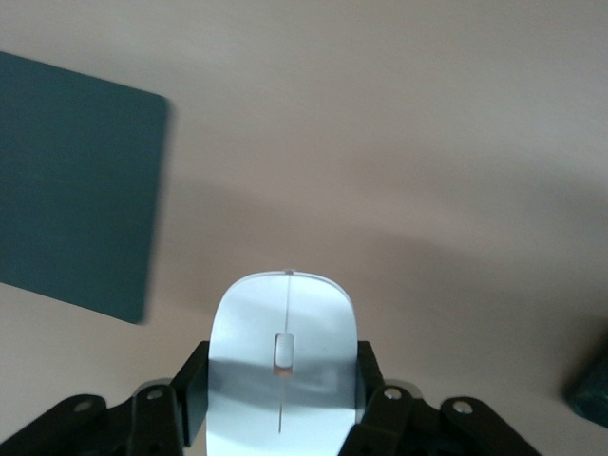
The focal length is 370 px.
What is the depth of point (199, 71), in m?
0.27
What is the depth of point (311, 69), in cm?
25.8
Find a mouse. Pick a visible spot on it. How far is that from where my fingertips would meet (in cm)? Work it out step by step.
Where the fingertips would meet: at (283, 371), depth ≈ 16.4 cm
Mouse: at (283, 339), depth ≈ 13.0 cm
Forward = object depth − fingertip depth = 13.0 − 16.4 = -3.4 cm
Right of the fingertips ≈ 0.2 cm
Down from the fingertips ≈ -2.4 cm
Total distance = √(forward² + right² + down²) = √((-3.4)² + 0.2² + (-2.4)²) = 4.2 cm
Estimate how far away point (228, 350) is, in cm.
13.1
